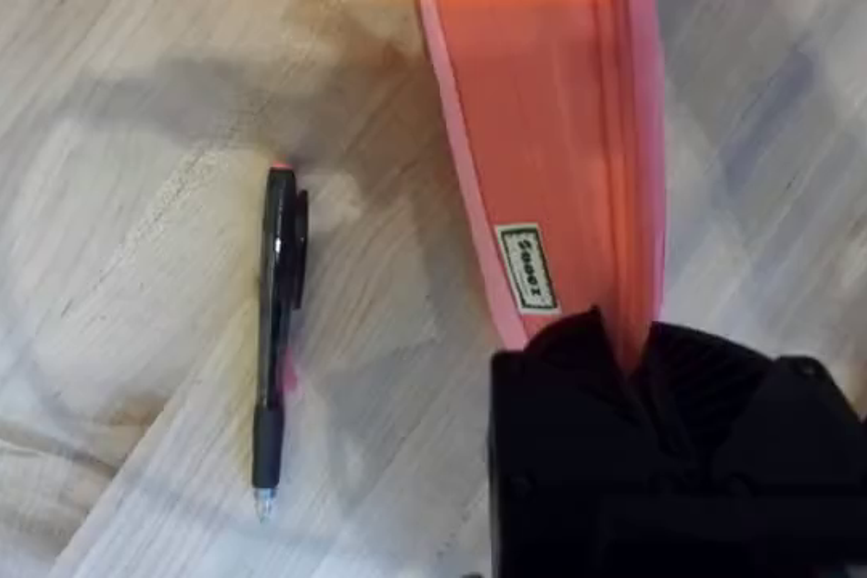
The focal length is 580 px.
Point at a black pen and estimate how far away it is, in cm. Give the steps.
Position in the image: (278, 339)
Edge pixels: (272, 500), (288, 166)
Size in the image = √((288 − 272)² + (500 − 166)²) = 334 px
Physical size ≈ 13.6 cm
Distance from the camera = focal length × physical size / size in the image = 580 × 13.6 / 334 = 23.6 cm
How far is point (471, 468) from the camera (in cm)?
27.2
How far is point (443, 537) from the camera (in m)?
0.273
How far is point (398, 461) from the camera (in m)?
0.261
